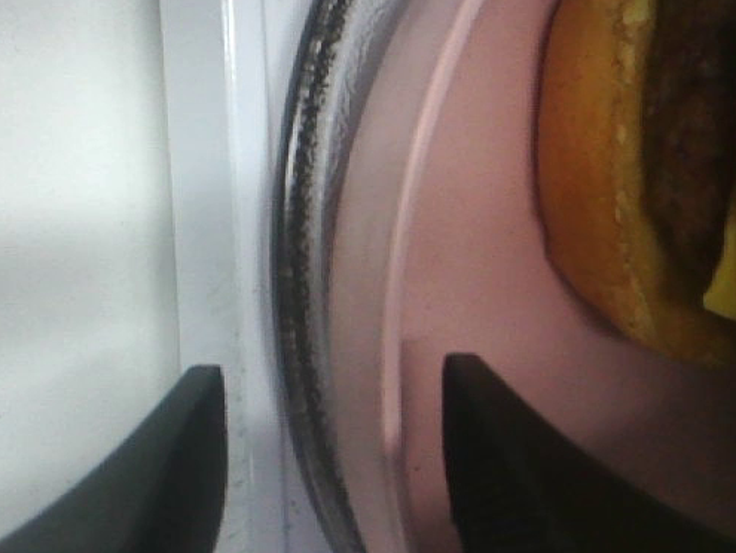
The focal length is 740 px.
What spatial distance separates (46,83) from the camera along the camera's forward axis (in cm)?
15.6

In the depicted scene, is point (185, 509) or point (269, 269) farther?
point (269, 269)

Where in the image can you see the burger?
[637,141]

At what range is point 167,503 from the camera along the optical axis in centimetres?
9.7

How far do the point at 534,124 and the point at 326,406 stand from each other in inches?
3.48

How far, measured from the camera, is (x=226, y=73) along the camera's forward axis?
5.29 inches

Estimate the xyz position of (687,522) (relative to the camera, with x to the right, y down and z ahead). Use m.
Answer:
(0.033, 0.025, 0.082)

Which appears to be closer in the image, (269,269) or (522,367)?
(269,269)

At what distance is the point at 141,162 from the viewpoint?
0.560 feet

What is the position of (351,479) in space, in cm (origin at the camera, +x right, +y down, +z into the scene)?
(-0.3, 3.8, 14.5)

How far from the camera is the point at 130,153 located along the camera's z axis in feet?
0.554

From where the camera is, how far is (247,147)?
13.8 centimetres

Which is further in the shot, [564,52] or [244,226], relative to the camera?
[564,52]

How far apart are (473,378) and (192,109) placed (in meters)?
0.075

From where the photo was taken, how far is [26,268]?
0.158m

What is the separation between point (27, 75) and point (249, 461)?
93mm

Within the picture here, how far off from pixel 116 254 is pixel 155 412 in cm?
8.3

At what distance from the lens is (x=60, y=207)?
161mm
